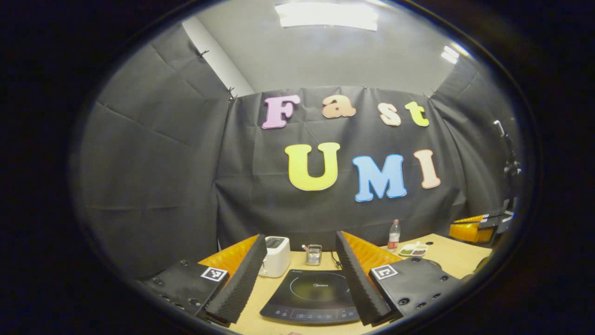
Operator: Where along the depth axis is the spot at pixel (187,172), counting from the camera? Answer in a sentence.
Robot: In camera coordinates, the spot at pixel (187,172) has a depth of 70.2 cm.
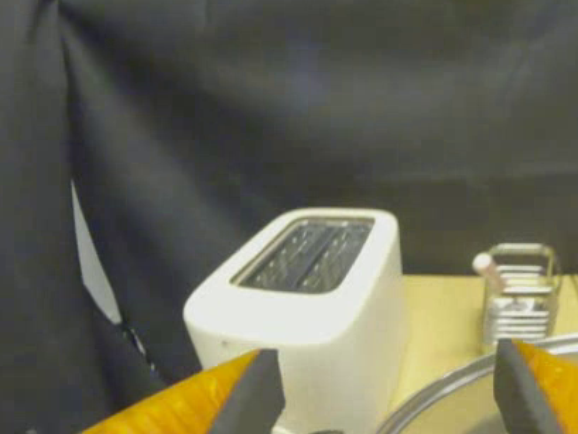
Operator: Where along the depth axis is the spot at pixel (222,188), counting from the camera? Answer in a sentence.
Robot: In camera coordinates, the spot at pixel (222,188) has a depth of 65.8 cm.
